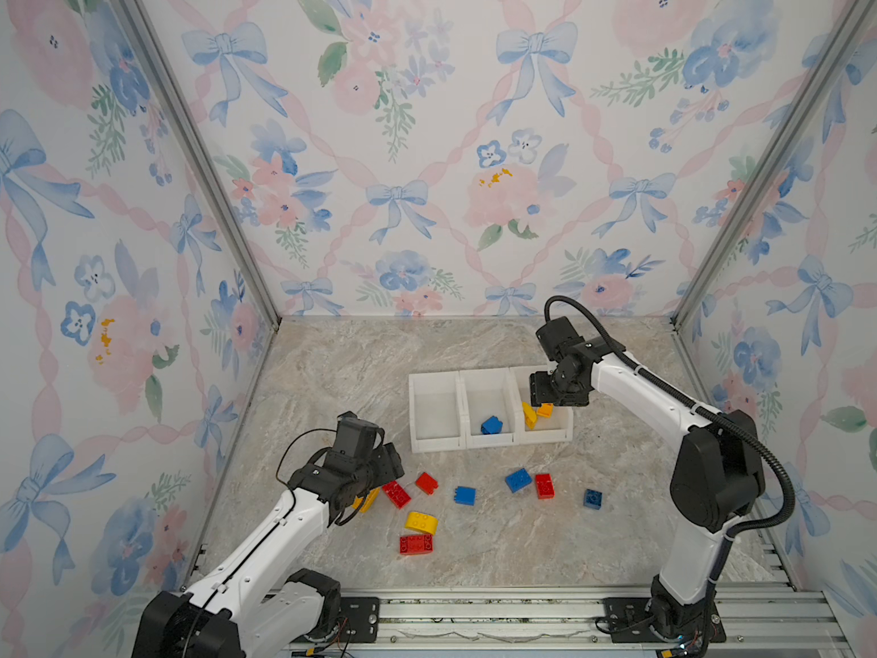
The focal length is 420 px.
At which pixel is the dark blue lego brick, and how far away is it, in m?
(593, 499), 0.879 m
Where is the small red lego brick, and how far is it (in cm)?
(427, 483), 91.8 cm
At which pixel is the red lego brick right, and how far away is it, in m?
(545, 491), 0.897 m
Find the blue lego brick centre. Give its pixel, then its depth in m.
(463, 495), 0.908 m
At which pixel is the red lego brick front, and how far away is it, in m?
(411, 544), 0.825 m
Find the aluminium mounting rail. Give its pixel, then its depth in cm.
(420, 638), 74.1 cm
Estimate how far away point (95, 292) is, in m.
0.628
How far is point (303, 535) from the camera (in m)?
0.536
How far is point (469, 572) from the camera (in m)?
0.809
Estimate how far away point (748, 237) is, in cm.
99.0
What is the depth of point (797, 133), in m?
0.835
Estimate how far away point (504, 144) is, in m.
0.902
